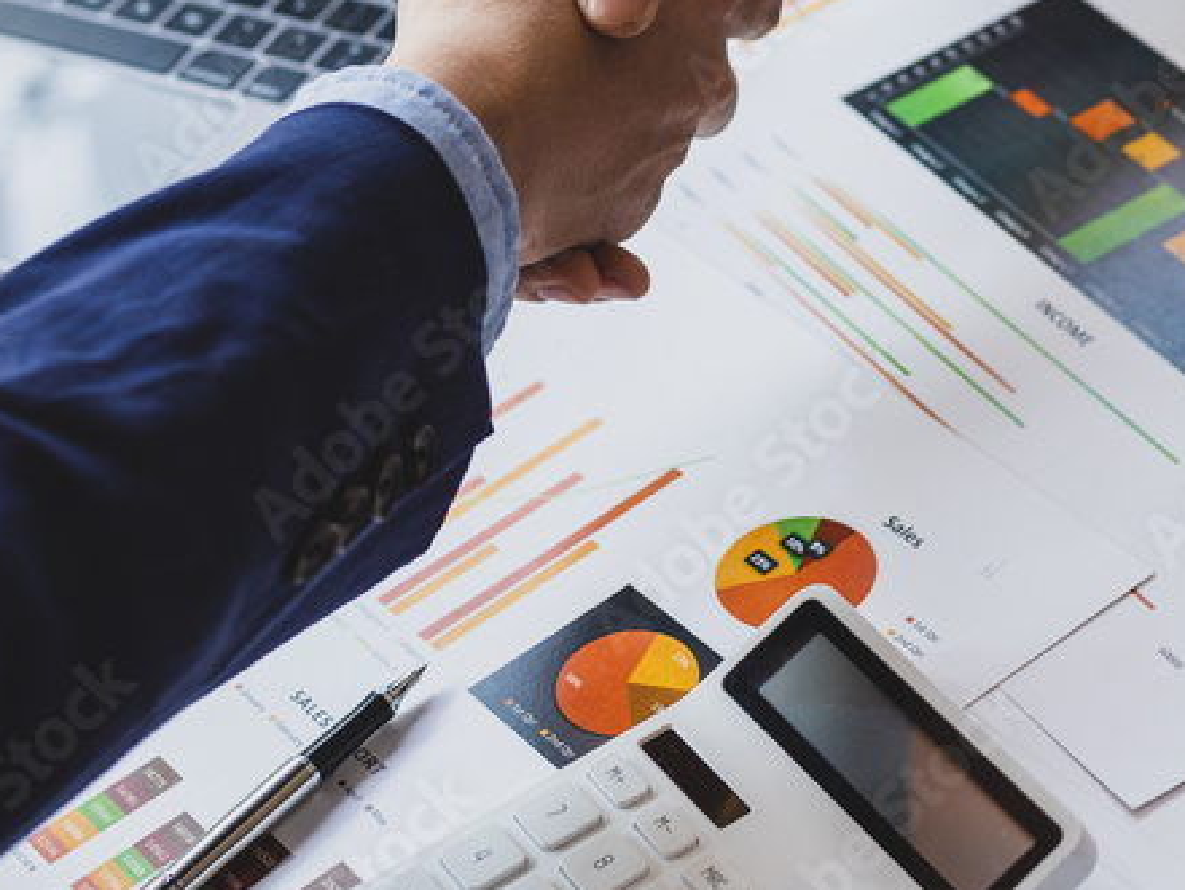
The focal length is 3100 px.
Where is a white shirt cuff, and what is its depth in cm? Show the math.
Position in the image: (458, 159)
Endpoints: (372, 68), (519, 280)
Apparent size = sqrt((519 - 372)^2 + (280 - 68)^2) = 258 px
True size: about 6.3 cm
Depth = focal length * true size / apparent size = 3100 * 6.3 / 258 = 75.7 cm
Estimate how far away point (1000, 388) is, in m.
0.814
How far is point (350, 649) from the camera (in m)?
0.767
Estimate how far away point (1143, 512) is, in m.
0.778
